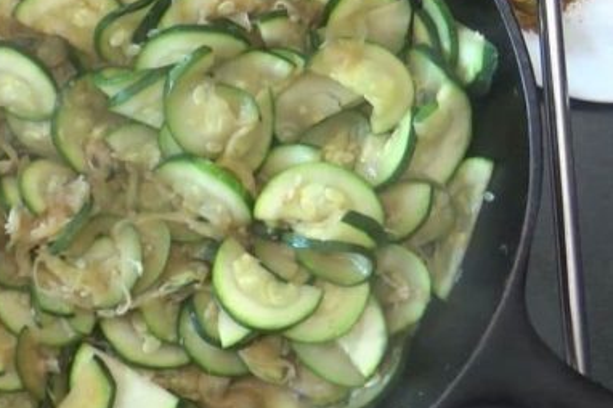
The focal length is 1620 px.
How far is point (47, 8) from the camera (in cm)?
65.4
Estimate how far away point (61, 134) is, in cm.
64.5
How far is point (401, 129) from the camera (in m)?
0.630
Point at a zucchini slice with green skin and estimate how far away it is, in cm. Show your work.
Pixel: (464, 222)
Opposite edges: (438, 296), (480, 158)
Span in pixels = sqrt((480 - 438)**2 + (296 - 158)**2) = 144 px
Physical span ~ 5.7 cm
Depth = focal length * physical span / span in pixels = 1620 * 5.7 / 144 = 64.1 cm
